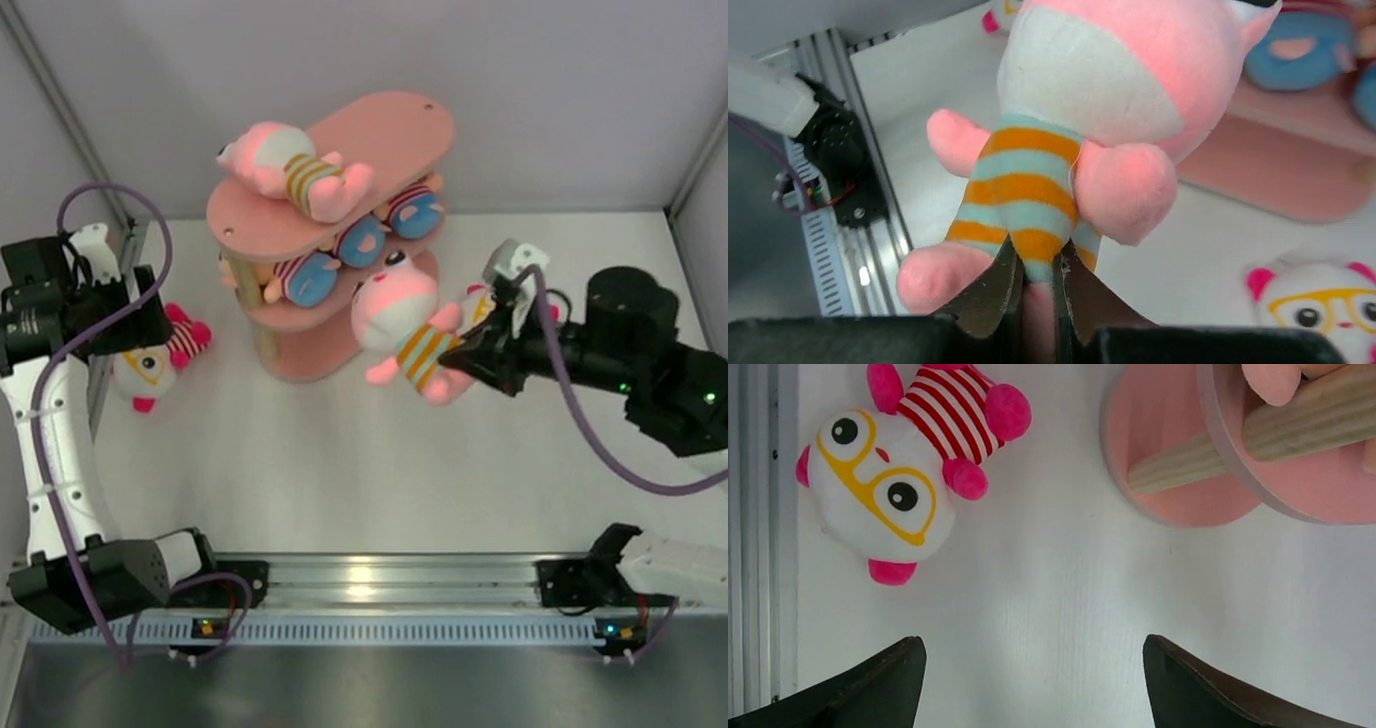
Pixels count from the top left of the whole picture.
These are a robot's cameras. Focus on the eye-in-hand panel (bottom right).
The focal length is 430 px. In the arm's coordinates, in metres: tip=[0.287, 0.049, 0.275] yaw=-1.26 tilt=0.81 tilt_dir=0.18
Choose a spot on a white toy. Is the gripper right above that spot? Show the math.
White toy: at (886, 487)
Spot straight below the gripper: (999, 594)
Gap right in the image: about -0.083 m
Gap up in the image: about 0.084 m
Image right, in the arm's axes = (cos(yaw), sin(yaw)) = (cos(-1.26), sin(-1.26)) = (0.306, -0.952)
Image up, in the arm's axes = (-sin(yaw), cos(yaw)) = (0.952, 0.306)
Move = gap right * image right + gap up * image up = -0.083 * (0.306, -0.952) + 0.084 * (0.952, 0.306) = (0.055, 0.105) m
Target = tip + move = (0.287, 0.049) + (0.055, 0.105) = (0.342, 0.154) m
Length of the move = sqrt(0.055^2 + 0.105^2) = 0.119 m
Lined up (within 0.02 m)? 0.119 >= 0.02, so no
